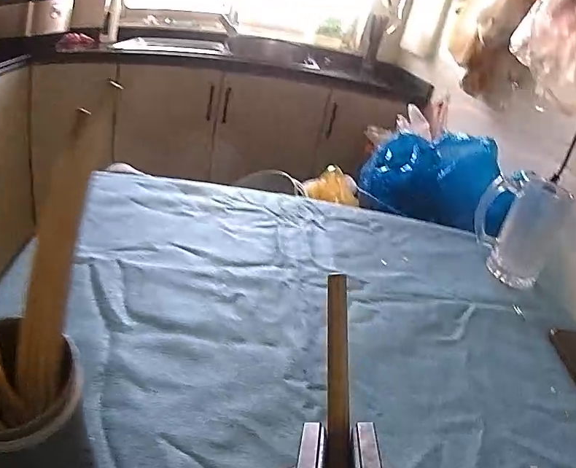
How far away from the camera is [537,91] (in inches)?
33.69

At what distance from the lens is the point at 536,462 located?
11.87 inches

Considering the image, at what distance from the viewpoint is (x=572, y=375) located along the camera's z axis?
0.414 meters

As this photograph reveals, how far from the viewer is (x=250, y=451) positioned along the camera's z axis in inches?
10.97

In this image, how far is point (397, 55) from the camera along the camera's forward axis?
1.825 m

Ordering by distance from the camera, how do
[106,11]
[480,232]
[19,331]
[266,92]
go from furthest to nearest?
[106,11] > [266,92] > [480,232] > [19,331]

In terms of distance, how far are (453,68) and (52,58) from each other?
1346 millimetres

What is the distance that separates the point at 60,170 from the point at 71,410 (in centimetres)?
11.7

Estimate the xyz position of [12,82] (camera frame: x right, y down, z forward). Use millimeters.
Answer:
(-919, -547, 1231)

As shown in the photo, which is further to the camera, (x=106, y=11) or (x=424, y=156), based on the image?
(x=106, y=11)

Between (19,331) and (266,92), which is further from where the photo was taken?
(266,92)

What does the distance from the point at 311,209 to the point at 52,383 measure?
1.540 ft

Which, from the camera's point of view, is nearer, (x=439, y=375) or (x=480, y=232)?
(x=439, y=375)

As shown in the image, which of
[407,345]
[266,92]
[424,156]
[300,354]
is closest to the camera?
[300,354]

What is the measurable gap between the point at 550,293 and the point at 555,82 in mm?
403

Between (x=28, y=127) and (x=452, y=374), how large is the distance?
1635 mm

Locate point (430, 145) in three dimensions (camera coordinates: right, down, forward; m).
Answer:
(0.292, -0.194, 0.900)

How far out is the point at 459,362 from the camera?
0.403 m

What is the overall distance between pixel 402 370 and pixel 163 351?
0.210 m

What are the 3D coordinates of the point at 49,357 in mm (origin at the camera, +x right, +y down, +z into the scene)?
(-126, 58, 203)

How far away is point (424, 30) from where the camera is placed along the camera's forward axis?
1.537m

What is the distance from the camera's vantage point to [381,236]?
0.610 meters

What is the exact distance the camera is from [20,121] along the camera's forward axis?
1.364 meters
